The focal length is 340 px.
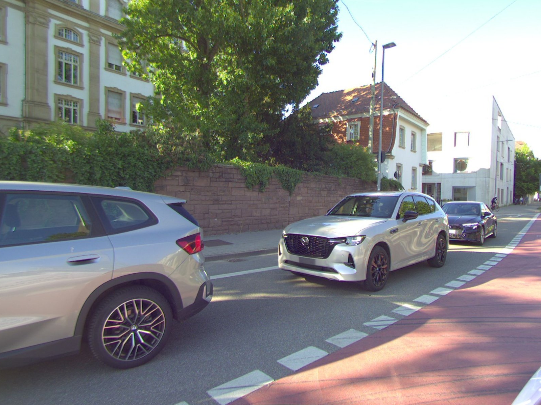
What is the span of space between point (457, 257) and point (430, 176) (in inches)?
1586

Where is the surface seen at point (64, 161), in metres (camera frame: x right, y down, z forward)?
(-5.28, -1.02, 8.83)

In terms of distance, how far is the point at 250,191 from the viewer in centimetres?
1276

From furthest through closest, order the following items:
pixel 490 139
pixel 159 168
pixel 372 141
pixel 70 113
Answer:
pixel 490 139
pixel 70 113
pixel 372 141
pixel 159 168

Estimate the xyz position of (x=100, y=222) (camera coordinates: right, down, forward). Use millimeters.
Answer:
(-1501, 170, 3036)

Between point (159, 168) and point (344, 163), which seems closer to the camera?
point (159, 168)

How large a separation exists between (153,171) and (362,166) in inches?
510

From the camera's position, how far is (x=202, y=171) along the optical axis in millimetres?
11284

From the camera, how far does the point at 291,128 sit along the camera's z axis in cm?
1677

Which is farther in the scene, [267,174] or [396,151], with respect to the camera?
[396,151]

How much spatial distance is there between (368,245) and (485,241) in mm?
7771

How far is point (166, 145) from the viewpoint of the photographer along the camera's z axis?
10.6 meters

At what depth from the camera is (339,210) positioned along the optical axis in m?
6.96

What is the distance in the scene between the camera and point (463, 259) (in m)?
8.14

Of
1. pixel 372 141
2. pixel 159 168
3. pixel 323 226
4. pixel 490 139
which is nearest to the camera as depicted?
pixel 323 226

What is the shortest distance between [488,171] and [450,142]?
576 centimetres

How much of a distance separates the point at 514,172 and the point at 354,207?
65.9 m

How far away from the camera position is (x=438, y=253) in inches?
287

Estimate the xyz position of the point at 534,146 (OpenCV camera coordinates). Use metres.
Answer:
(52.24, -10.68, 64.36)

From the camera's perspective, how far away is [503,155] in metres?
47.2

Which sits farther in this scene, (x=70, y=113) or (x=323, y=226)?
(x=70, y=113)

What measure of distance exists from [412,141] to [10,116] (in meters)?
31.6

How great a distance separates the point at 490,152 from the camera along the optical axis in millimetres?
39989
